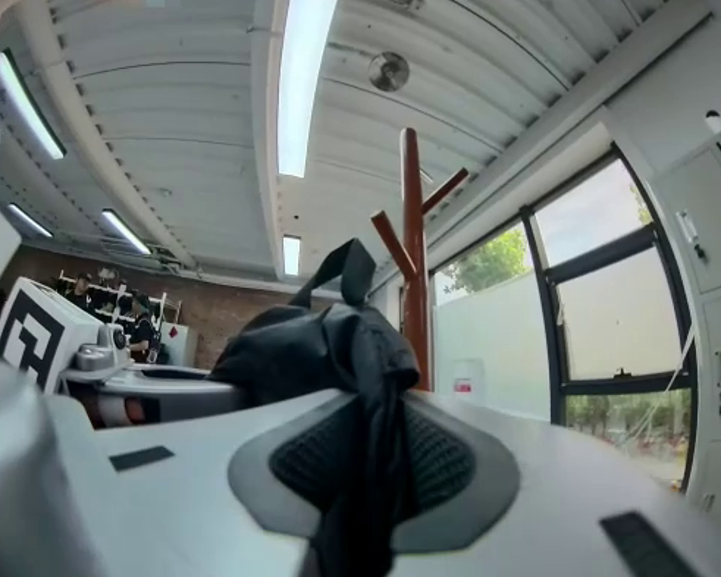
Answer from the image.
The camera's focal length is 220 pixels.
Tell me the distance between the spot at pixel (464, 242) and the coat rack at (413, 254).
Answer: 2.55 m
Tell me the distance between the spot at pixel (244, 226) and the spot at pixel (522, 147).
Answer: 3.29 m
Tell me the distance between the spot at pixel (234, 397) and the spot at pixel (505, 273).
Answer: 2.37 m
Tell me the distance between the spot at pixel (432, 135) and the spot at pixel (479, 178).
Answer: 0.67 m
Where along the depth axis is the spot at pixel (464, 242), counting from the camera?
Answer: 2.47 m
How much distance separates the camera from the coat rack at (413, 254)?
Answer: 0.28 m
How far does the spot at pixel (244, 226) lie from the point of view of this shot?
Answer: 2.85 m
